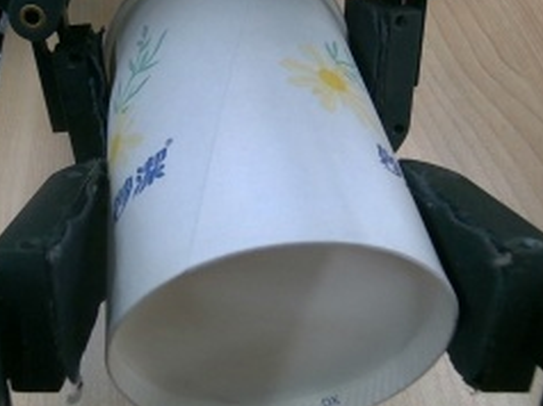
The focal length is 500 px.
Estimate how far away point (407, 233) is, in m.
0.07
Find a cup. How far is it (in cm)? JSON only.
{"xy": [284, 302], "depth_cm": 6.9}
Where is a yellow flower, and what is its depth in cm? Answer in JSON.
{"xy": [320, 74], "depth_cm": 8.4}
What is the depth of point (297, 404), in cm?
8.3
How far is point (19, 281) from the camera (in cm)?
6.5
